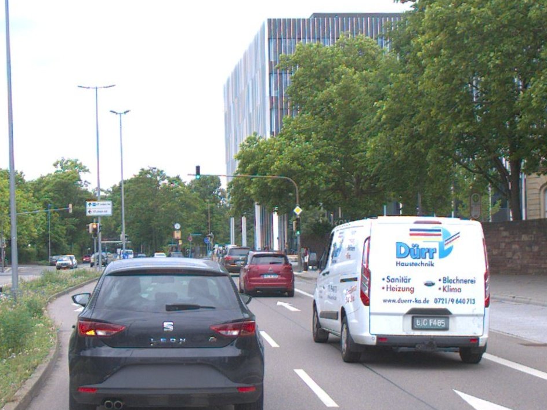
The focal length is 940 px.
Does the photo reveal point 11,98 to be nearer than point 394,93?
Yes

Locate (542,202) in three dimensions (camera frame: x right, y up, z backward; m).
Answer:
(18.00, 0.15, -64.72)

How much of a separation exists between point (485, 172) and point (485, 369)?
1488 inches

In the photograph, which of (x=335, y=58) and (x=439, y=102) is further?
(x=335, y=58)

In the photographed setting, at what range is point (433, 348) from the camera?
1212 cm

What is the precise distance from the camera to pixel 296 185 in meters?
64.0

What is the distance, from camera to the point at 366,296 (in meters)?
12.3

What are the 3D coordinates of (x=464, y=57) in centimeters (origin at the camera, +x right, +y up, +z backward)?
(718, 528, -3638)

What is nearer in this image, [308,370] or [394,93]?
[308,370]

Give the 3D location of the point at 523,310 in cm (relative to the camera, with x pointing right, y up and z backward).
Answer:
(620, -252, -2374)

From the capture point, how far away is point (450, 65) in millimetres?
30756

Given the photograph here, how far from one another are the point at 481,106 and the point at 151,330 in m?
34.1

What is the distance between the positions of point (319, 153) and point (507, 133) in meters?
27.4

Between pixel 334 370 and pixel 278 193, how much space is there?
52848 mm

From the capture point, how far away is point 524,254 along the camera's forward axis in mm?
40995

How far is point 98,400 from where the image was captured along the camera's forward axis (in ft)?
23.8

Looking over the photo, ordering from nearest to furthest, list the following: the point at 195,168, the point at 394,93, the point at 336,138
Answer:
1. the point at 394,93
2. the point at 195,168
3. the point at 336,138

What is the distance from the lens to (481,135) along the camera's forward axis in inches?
1548

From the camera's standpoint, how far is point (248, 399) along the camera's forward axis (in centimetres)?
737

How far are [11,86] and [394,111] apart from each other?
1464 cm

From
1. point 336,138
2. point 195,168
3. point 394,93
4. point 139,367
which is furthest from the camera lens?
point 336,138

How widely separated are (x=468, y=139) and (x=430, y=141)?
3.03m

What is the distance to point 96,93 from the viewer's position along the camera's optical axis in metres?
64.0
